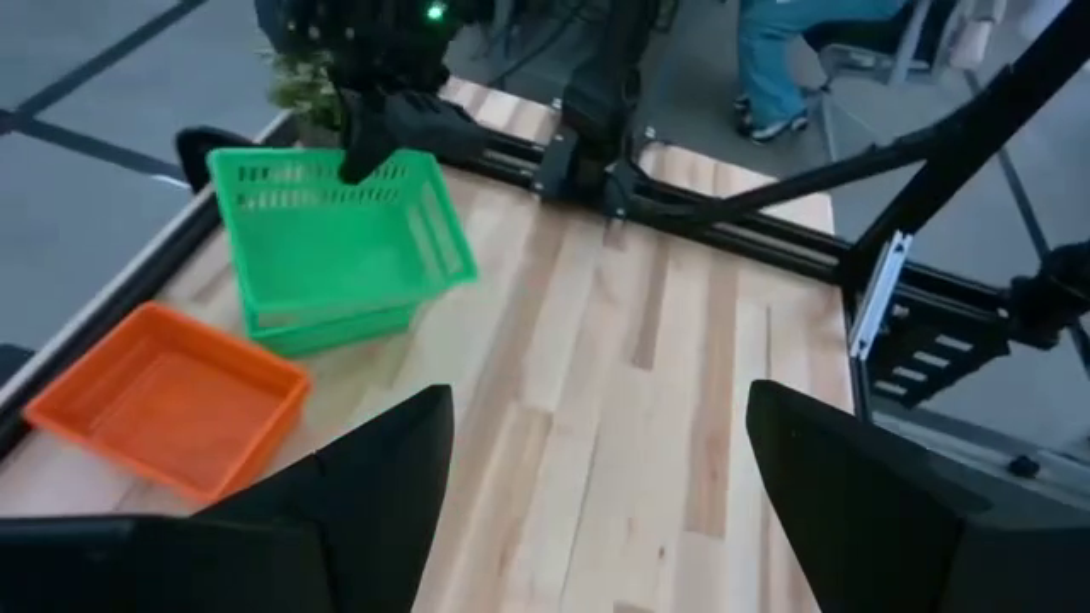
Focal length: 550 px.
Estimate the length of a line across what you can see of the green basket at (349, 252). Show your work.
Real span ≈ 14.5 cm
Edge pixels: (327, 151), (366, 316)
Span in the image = sqrt((366 - 327)^2 + (316 - 151)^2) = 170 px
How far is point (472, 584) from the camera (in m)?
0.439
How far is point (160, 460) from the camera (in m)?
0.441
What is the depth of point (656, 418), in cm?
56.4
